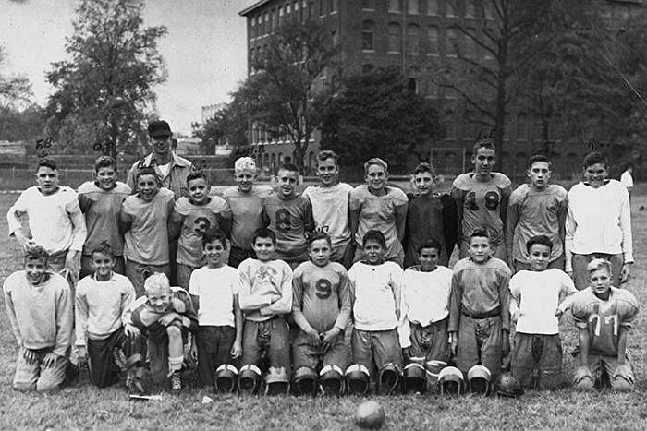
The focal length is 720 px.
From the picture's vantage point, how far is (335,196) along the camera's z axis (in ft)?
25.3

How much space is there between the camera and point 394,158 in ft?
156

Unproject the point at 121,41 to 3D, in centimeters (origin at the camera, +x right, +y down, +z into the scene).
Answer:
(-1429, -1236, 5103)

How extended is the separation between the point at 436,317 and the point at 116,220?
334 cm

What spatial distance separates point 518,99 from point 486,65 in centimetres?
349

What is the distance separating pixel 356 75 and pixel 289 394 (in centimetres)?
4519

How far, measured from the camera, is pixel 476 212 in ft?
25.0

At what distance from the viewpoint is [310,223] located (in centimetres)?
764

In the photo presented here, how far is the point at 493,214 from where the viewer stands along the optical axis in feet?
24.9

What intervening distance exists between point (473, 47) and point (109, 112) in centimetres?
2912

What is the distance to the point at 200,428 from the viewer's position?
18.2 ft

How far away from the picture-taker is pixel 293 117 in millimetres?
53562

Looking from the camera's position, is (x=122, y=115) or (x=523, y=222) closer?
(x=523, y=222)

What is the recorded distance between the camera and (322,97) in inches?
2020

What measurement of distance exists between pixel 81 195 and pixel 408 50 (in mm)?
53253

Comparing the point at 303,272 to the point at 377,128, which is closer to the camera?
the point at 303,272

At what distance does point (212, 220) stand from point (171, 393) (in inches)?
71.5

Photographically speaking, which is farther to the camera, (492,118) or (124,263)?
(492,118)

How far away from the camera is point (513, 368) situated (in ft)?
21.5

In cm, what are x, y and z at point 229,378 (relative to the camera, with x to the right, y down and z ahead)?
(-82, 144, 634)

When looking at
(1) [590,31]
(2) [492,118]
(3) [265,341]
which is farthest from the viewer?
(2) [492,118]

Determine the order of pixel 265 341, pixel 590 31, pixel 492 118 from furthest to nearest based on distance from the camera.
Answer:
pixel 492 118, pixel 590 31, pixel 265 341

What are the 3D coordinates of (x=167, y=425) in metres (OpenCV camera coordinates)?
(-1.21, 1.64, 5.61)
